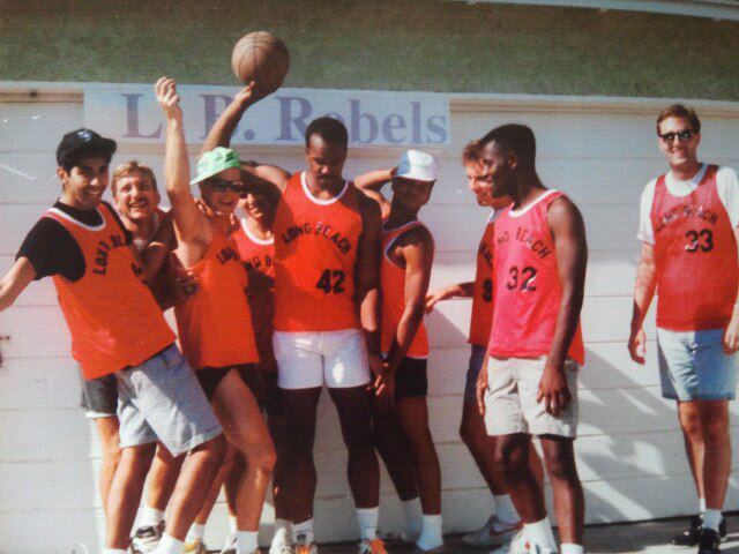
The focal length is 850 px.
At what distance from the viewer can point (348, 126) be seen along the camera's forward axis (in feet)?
14.9

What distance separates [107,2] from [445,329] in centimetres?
251

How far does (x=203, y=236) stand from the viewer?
3781mm

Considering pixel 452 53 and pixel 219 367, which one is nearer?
pixel 219 367

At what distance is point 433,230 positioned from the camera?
15.5 ft

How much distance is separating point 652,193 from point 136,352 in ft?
9.75

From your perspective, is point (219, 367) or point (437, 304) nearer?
point (219, 367)

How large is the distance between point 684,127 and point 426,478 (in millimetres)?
2414

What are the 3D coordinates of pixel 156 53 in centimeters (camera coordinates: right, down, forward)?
(-113, -118, 447)

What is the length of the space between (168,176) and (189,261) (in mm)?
403

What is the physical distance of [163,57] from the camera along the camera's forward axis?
448cm

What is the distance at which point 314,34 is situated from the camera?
4.63 m

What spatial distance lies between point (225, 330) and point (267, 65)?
1.31 m

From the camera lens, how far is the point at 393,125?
458 cm

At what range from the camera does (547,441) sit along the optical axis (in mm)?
3561

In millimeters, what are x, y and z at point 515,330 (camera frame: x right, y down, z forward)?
(643, 236, 3721)

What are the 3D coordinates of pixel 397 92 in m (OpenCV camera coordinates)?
(0.15, -1.00, 4.57)

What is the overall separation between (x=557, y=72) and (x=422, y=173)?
119 centimetres

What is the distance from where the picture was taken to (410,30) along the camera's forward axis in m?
4.73

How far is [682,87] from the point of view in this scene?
510 centimetres
